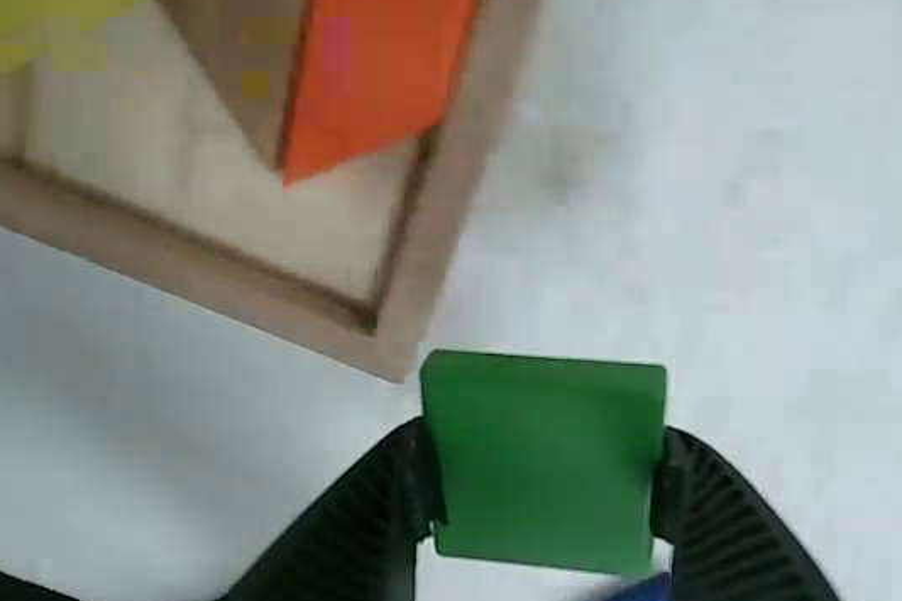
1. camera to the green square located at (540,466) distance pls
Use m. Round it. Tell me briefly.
In this image, the depth of the green square located at (540,466) is roughly 0.12 metres.
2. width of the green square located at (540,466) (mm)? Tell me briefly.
Side to side, the width of the green square located at (540,466) is about 36 millimetres.
